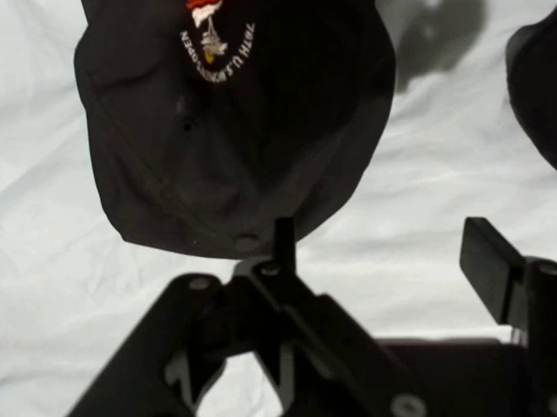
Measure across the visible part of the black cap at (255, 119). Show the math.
Actual span ≈ 16.8 cm
Edges: (87, 119), (387, 119)
Span in pixels = 387 - 87 = 300 px
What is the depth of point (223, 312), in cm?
11.3
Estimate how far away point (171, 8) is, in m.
0.214
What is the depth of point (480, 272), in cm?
14.9
